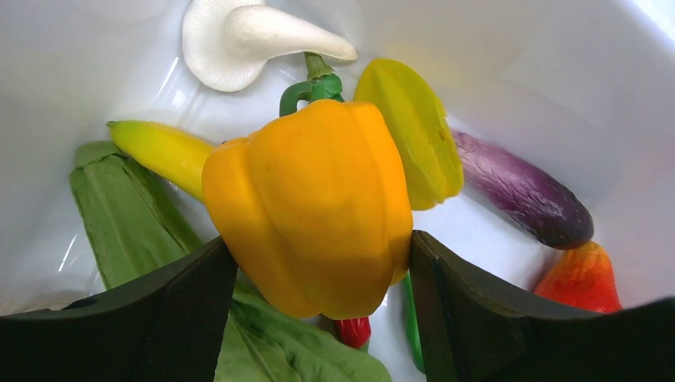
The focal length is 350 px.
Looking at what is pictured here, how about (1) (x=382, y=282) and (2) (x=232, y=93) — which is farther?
(2) (x=232, y=93)

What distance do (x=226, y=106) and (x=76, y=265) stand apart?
0.129 m

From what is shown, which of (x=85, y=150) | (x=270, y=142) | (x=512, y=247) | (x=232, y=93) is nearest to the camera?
(x=270, y=142)

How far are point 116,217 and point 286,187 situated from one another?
4.55 inches

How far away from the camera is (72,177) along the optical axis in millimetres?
175

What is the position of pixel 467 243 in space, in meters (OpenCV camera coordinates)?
(0.101, 0.038, 0.274)

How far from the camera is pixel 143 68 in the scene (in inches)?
7.71

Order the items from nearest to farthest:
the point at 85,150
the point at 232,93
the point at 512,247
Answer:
the point at 85,150
the point at 232,93
the point at 512,247

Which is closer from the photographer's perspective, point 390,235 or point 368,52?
point 390,235

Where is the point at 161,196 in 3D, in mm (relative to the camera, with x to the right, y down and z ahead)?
(-99, 1, 189)

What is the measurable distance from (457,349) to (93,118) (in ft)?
0.661

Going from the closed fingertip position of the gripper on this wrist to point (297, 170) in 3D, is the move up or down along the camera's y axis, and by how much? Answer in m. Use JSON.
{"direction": "up", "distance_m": 0.026}

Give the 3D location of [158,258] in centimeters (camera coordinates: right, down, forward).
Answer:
(-9.2, 3.2, 17.4)

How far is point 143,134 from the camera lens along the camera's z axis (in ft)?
0.607

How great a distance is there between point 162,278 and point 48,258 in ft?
0.510

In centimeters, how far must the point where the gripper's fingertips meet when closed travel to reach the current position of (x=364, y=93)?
9.4

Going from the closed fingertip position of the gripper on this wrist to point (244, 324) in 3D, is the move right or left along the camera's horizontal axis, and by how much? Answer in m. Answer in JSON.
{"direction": "left", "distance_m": 0.046}

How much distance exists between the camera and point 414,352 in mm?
250

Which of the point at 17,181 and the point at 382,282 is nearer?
the point at 382,282

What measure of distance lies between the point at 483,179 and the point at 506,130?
3.7cm

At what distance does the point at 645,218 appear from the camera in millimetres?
243

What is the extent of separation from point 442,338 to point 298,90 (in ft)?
0.542

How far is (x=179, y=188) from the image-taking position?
0.677ft

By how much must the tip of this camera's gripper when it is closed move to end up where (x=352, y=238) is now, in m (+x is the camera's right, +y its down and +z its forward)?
(0.011, -0.004, -0.035)

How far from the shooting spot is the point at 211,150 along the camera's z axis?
19.2 centimetres

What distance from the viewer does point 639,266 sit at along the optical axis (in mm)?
259

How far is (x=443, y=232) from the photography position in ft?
0.876
